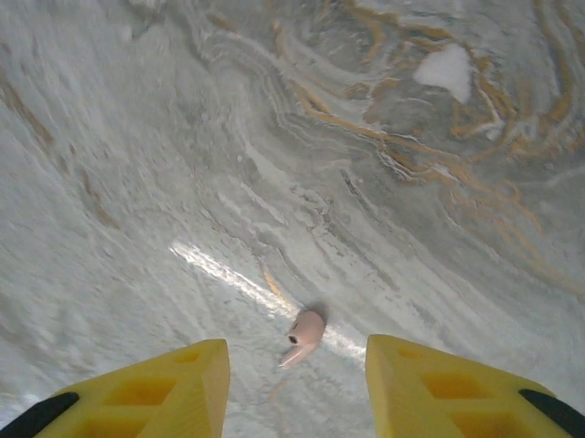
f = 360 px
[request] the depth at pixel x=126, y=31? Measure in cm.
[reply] 16.0
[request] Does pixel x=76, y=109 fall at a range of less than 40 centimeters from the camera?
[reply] yes
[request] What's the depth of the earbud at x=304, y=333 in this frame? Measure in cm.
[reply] 15.0
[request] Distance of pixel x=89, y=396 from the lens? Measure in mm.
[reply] 63
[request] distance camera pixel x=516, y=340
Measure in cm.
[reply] 14.2
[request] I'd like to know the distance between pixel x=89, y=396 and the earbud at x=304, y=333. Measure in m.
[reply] 0.097
